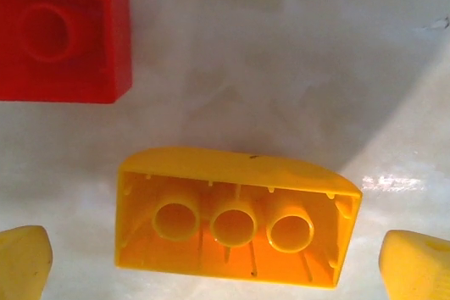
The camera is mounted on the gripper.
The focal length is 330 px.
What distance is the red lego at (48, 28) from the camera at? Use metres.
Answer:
0.078
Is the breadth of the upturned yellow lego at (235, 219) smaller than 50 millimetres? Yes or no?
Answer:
Yes.
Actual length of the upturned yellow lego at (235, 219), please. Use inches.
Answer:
2.5
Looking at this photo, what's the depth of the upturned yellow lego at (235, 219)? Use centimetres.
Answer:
9.5
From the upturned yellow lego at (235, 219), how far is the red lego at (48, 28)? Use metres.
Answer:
0.069
